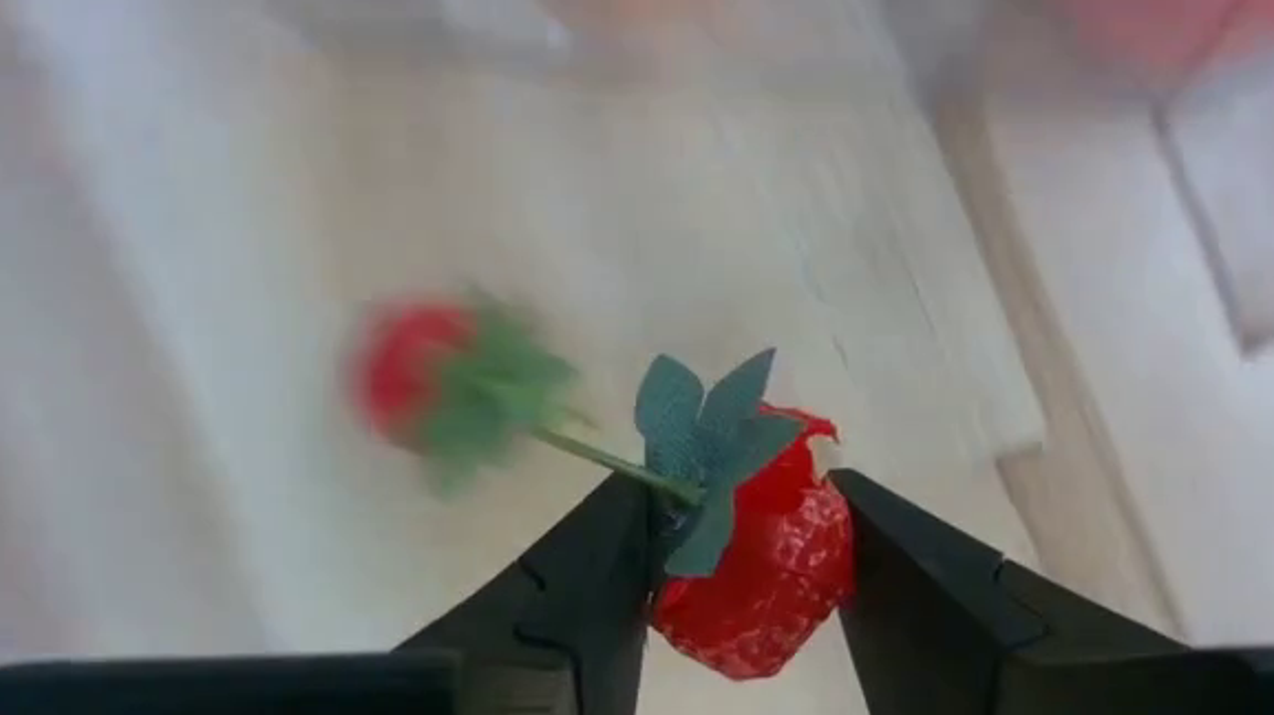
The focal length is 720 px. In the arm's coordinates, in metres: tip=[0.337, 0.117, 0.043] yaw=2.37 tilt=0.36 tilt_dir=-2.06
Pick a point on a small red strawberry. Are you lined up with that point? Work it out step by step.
Small red strawberry: pixel (756, 579)
Spot straight below the gripper: (758, 501)
Gap right in the picture ≈ -0.001 m
Gap up in the picture ≈ -0.005 m
Picture right, in the arm's axes = (cos(yaw), sin(yaw)) = (cos(2.37), sin(2.37)) = (-0.717, 0.697)
Picture up, in the arm's axes = (-sin(yaw), cos(yaw)) = (-0.697, -0.717)
Move = gap right × picture right + gap up × picture up = -0.001 × (-0.717, 0.697) + (-0.005) × (-0.697, -0.717) = (0.004, 0.003) m
Target = tip + move = (0.337, 0.117) + (0.004, 0.003) = (0.341, 0.120) m
Length of the move = √(0.004² + 0.003²) = 0.005 m
Lined up (within 0.02 m)? 0.005 < 0.02, so yes
